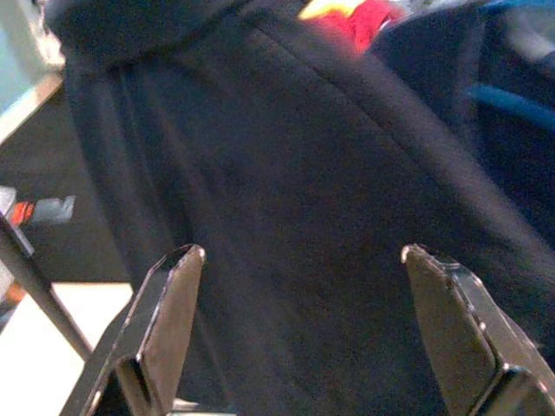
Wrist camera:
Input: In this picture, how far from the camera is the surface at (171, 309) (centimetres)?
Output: Approximately 8 centimetres
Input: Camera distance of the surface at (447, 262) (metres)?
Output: Approximately 0.09 metres
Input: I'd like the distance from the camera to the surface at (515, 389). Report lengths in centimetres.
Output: Approximately 6 centimetres
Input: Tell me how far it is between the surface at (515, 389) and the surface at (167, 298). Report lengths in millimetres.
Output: Approximately 71 millimetres
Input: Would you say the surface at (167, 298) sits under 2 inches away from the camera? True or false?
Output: False
